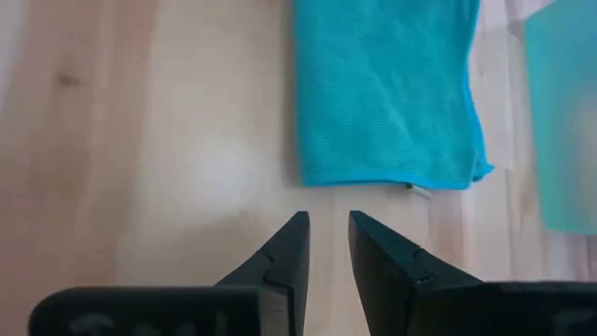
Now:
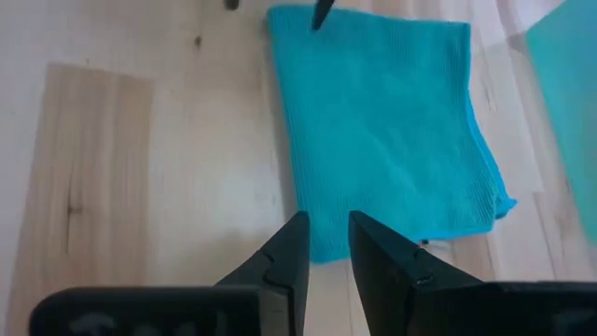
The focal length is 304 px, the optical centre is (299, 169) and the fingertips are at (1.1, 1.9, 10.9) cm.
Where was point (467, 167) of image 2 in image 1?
[454, 129]
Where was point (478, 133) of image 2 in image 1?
[470, 98]
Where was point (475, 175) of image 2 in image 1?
[461, 135]
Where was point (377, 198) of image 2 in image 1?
[373, 140]
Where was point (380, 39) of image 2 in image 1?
out of view
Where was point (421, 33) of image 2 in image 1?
out of view
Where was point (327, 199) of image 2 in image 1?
[329, 131]
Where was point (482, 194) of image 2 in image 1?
[465, 153]
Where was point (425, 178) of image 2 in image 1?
[419, 130]
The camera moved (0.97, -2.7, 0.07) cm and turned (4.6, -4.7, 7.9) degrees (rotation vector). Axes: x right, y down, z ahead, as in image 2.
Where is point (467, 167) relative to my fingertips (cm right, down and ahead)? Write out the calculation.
In image 1: (454, 129)
Lens distortion: small
Without the rotation = (454, 129) rotated by (-4.6, 4.7, -7.9) degrees = (479, 129)
Parallax in y = 129 - 167 = -38 px
Pixels from centre = 129 - 169 = -40 px
Depth = (focal length · move down - pixels from centre · move ahead) / parallax = (304 · (-2.7) - (-40) · 0.07) / (-38) = (-820.8 - (-2.8)) / (-38) = -818 / (-38) = 21.5 cm
Right of the camera = (x - centre x) · depth / focal length = (467 - 299) · 21.5 / 304 = 11.9 cm
Down from the camera = (y - centre y) · depth / focal length = (167 - 169) · 21.5 / 304 = -0.1 cm
From the fingertips = (right, down, depth) - fingertips = (11.9, -0.1, 21.5) - (1.1, 1.9, 10.9) = (10.8, -2.0, 10.6) cm
Between the fingers? no
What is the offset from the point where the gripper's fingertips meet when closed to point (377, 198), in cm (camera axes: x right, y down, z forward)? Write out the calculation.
In image 1: (373, 140)
Lens distortion: small
Without the rotation = (373, 140) rotated by (-4.6, 4.7, -7.9) degrees = (396, 152)
Parallax in y = 152 - 198 = -46 px
Pixels from centre = 152 - 169 = -17 px
Depth = (focal length · move down - pixels from centre · move ahead) / parallax = (304 · (-2.7) - (-17) · 0.07) / (-46) = (-820.8 - (-1.19)) / (-46) = -819.61 / (-46) = 17.8 cm
Right of the camera = (x - centre x) · depth / focal length = (377 - 299) · 17.8 / 304 = 4.6 cm
Down from the camera = (y - centre y) · depth / focal length = (198 - 169) · 17.8 / 304 = 1.7 cm
From the fingertips = (right, down, depth) - fingertips = (4.6, 1.7, 17.8) - (1.1, 1.9, 10.9) = (3.5, -0.2, 6.9) cm
Between the fingers? no
